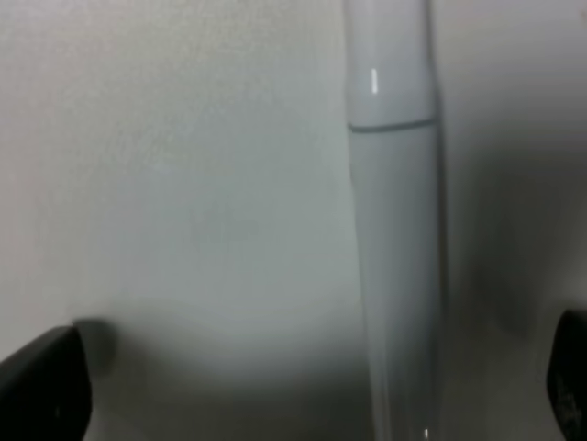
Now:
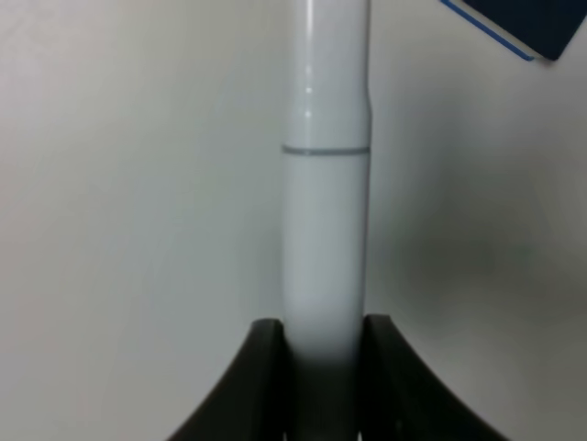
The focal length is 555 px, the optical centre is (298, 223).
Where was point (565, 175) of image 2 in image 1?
out of view
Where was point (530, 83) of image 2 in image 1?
out of view
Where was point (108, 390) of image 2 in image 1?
out of view
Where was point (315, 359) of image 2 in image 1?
moved
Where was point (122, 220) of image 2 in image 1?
[42, 222]
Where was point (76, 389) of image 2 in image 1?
out of view
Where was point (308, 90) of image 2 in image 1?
moved
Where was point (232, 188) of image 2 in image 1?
[300, 225]
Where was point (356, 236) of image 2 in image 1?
moved
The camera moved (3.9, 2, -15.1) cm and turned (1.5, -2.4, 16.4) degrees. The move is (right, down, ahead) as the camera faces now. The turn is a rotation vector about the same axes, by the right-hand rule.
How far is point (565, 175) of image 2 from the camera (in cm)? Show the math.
Match in image 1: out of view, so can't triangulate
Depth ≈ 28.5 cm
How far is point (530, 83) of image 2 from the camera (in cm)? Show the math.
Match in image 1: out of view, so can't triangulate
Depth ≈ 27.1 cm
